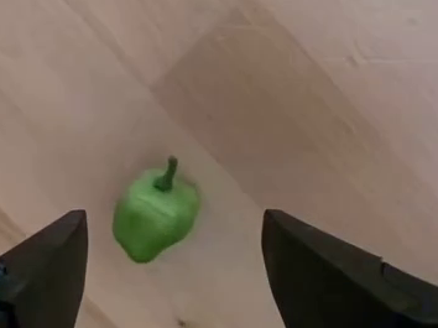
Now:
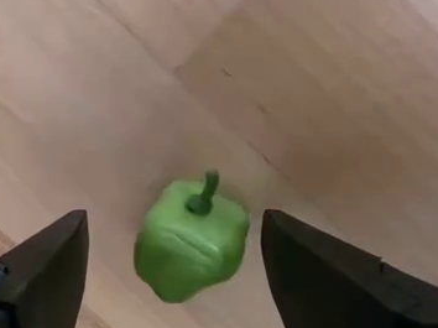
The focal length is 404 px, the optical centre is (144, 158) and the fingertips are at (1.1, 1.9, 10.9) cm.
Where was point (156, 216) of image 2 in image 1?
[131, 190]
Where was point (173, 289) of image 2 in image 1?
[142, 249]
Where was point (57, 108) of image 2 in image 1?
[60, 111]
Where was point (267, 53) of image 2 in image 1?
[215, 79]
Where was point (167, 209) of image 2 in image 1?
[139, 186]
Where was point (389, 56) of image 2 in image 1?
[296, 86]
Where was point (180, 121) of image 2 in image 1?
[151, 124]
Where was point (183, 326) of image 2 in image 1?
[145, 289]
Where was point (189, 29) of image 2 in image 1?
[162, 59]
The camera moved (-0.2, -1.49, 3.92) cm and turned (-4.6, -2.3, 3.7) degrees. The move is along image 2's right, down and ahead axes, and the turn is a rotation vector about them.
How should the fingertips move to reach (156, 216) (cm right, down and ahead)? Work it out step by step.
Same point in image 1: (131, 190)
Lens distortion: small
With the camera's turn undone = (131, 190) rotated by (4.6, 2.3, -3.7) degrees = (148, 158)
Shift in y = 158 - 216 = -58 px
Pixels from centre = 158 - 158 = 0 px
Depth = (focal length * move down - pixels from centre * move ahead) / shift = (404 * (-1.49) - 0 * 3.92) / (-58) = (-601.96 - 0) / (-58) = -601.96 / (-58) = 10.4 cm
Right of the camera = (x - centre x) * depth / focal length = (156 - 144) * 10.4 / 404 = 0.3 cm
Down from the camera = (y - centre y) * depth / focal length = (216 - 158) * 10.4 / 404 = 1.5 cm
From the fingertips = (right, down, depth) - fingertips = (0.3, 1.5, 10.4) - (1.1, 1.9, 10.9) = (-0.8, -0.4, -0.5) cm
Would closing now pinch that exact spot? yes
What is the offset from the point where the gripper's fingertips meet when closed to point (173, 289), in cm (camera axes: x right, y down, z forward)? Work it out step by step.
Same point in image 1: (142, 249)
Lens distortion: small
With the camera's turn undone = (142, 249) rotated by (4.6, 2.3, -3.7) degrees = (163, 215)
Shift in y = 215 - 289 = -74 px
Pixels from centre = 215 - 158 = 57 px
Depth = (focal length * move down - pixels from centre * move ahead) / shift = (404 * (-1.49) - 57 * 3.92) / (-74) = (-601.96 - 223.44) / (-74) = -825.4 / (-74) = 11.2 cm
Right of the camera = (x - centre x) * depth / focal length = (173 - 144) * 11.2 / 404 = 0.8 cm
Down from the camera = (y - centre y) * depth / focal length = (289 - 158) * 11.2 / 404 = 3.6 cm
From the fingertips = (right, down, depth) - fingertips = (0.8, 3.6, 11.2) - (1.1, 1.9, 10.9) = (-0.3, 1.7, 0.3) cm
Would closing now pinch that exact spot? maybe
